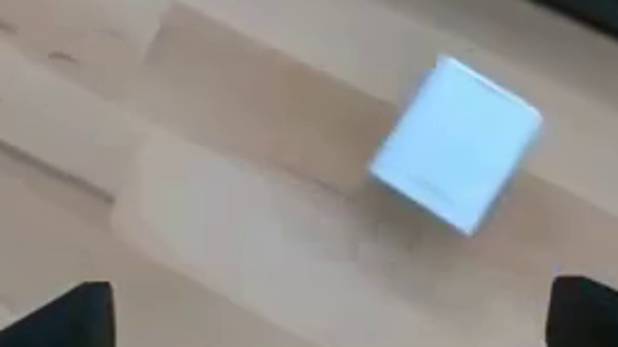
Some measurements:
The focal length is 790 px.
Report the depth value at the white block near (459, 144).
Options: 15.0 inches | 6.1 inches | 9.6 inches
9.6 inches
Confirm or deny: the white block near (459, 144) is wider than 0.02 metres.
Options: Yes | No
Yes
